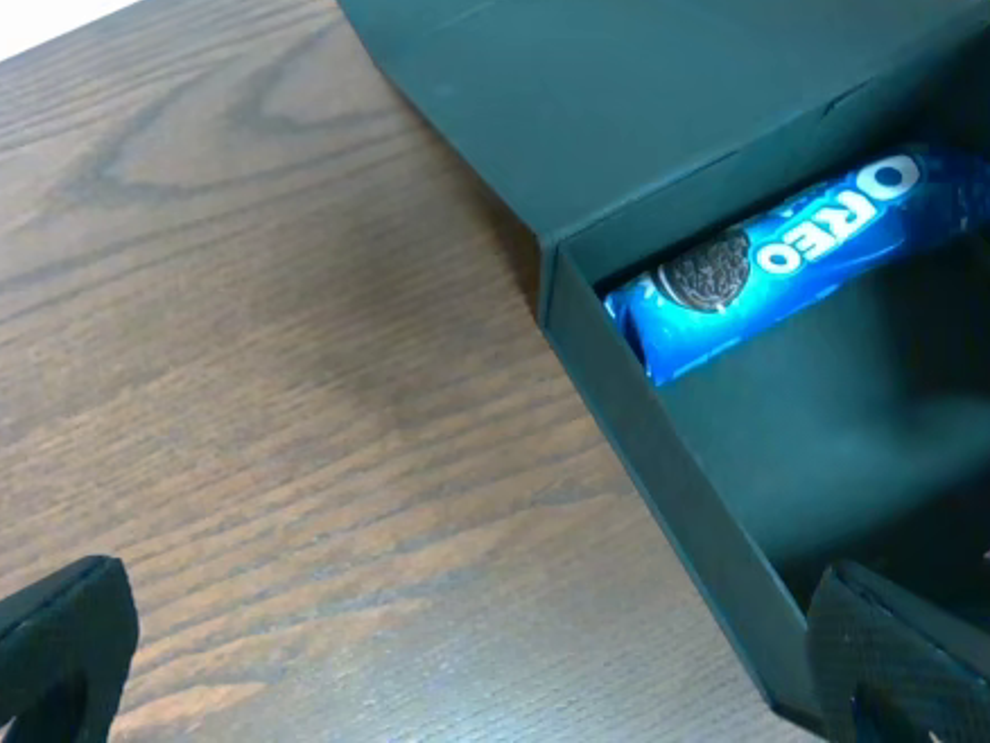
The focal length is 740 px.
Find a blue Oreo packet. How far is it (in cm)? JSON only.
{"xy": [873, 215], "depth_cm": 29.5}
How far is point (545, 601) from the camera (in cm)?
29.4
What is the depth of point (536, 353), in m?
0.33
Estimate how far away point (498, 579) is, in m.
0.30
